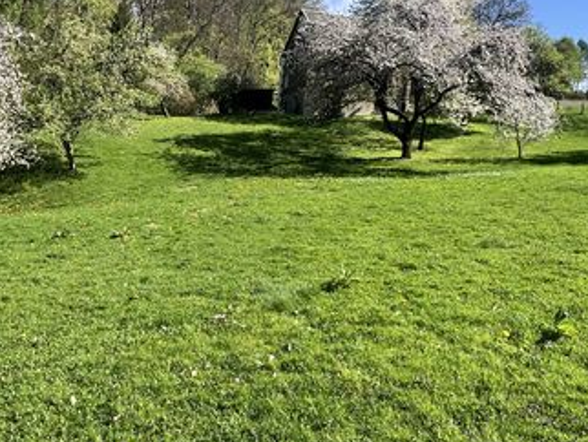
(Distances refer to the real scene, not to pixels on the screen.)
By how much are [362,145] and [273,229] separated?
67.4 feet

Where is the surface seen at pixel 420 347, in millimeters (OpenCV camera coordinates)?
(1364, 1352, 6311)

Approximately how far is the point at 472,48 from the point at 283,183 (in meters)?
12.2

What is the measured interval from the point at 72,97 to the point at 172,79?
872 centimetres

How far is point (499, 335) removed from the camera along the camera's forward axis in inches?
259

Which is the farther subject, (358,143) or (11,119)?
(358,143)

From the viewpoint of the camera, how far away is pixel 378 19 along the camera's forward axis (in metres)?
25.3

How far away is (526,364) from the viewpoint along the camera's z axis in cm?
589

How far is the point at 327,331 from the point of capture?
680 cm

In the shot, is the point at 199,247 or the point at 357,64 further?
the point at 357,64

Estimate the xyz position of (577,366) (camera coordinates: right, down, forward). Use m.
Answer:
(2.77, 1.38, 5.83)

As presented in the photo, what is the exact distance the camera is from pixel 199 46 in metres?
51.1

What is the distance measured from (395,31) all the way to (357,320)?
65.7ft

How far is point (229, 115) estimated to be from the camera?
138 feet

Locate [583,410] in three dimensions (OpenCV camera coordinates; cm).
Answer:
(242, 155, 505)

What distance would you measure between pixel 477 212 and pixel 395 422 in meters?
8.98

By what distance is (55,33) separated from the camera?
20820mm

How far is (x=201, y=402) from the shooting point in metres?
5.29

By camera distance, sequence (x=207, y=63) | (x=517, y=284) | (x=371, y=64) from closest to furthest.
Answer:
(x=517, y=284)
(x=371, y=64)
(x=207, y=63)

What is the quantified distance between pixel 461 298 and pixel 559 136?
3832 cm

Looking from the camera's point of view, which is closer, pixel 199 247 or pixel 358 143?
pixel 199 247

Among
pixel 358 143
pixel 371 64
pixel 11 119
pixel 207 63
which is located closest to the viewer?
pixel 11 119

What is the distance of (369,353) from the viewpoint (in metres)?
6.17
